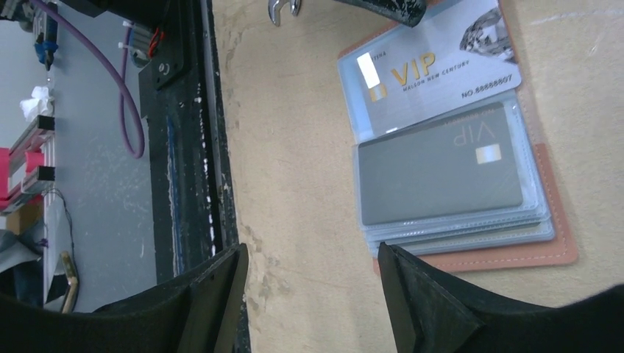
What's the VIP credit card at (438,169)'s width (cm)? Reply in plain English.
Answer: The width of the VIP credit card at (438,169) is 5.3 cm.
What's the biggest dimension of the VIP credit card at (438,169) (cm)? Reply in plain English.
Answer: The longest side of the VIP credit card at (438,169) is approximately 8.4 cm.
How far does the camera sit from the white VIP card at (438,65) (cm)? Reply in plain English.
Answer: The z-distance from the camera to the white VIP card at (438,65) is 18.1 cm.
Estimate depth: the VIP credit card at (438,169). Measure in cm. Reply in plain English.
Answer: From the viewpoint of this photo, the VIP credit card at (438,169) is 17.3 cm away.
